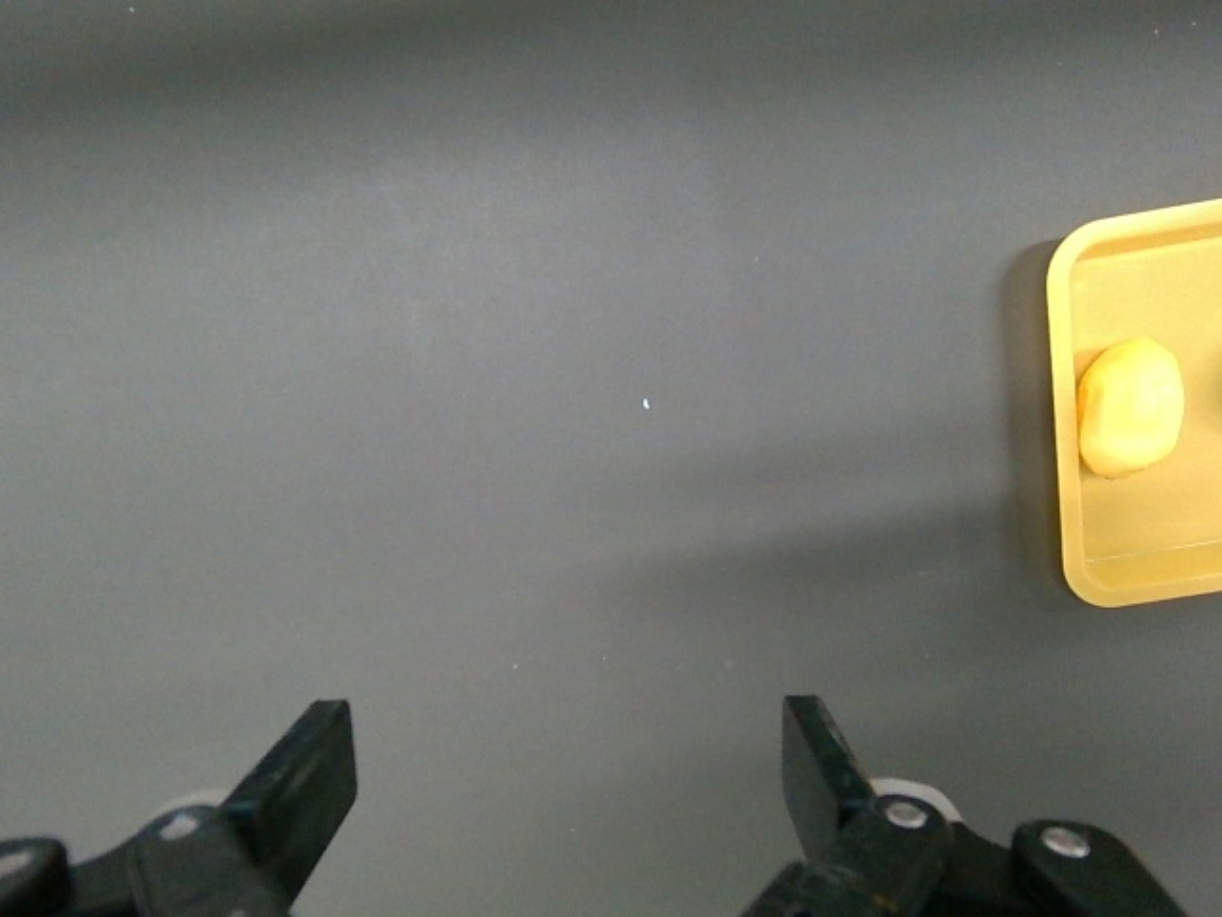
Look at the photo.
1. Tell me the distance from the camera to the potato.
roughly 46.7 centimetres
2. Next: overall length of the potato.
roughly 8.4 centimetres
